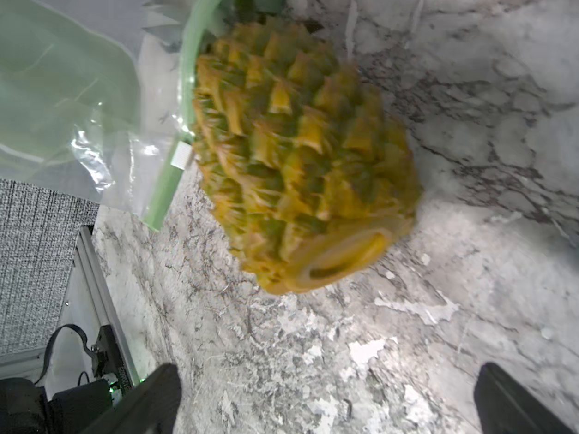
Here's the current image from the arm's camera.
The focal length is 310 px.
Question: Robot, how far up or down in your own frame do you need to shift to line up with the pineapple at (x=310, y=184)?
Answer: In the gripper's own frame, the pineapple at (x=310, y=184)'s up/down displacement from the approach line is 0.043 metres up.

